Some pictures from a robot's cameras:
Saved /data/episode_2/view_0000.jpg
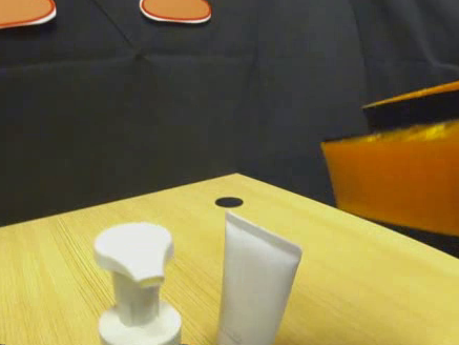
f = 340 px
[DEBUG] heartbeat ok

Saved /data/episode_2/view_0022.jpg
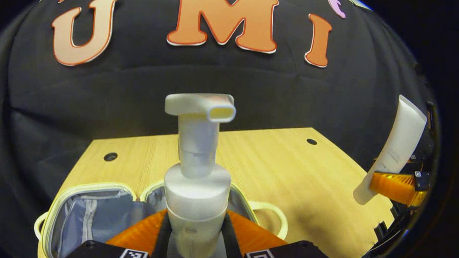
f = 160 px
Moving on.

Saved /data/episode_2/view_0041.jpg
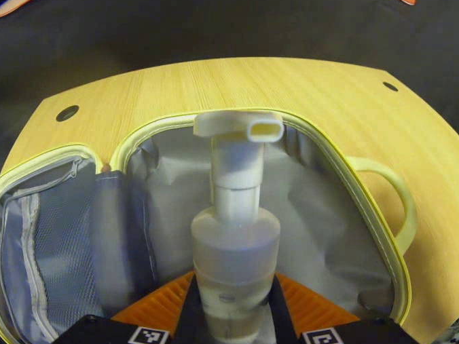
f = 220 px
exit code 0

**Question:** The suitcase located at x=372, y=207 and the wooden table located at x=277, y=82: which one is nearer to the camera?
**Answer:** The suitcase

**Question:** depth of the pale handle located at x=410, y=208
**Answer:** Around 16.8 centimetres

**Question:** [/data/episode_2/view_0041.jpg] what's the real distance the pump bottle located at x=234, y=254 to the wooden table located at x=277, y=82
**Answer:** Around 47.1 centimetres

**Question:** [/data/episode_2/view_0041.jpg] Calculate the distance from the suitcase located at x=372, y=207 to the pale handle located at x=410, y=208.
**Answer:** Around 5.8 centimetres

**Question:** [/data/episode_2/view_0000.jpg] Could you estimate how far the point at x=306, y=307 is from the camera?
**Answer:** Around 35.5 centimetres

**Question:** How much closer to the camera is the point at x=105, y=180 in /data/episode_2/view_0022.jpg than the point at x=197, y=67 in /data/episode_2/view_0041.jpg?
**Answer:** 11.6 centimetres

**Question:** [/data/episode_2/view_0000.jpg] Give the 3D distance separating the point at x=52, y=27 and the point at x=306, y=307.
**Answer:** Around 61.2 centimetres

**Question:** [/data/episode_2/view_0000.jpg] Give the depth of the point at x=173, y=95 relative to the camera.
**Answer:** Around 68.3 centimetres

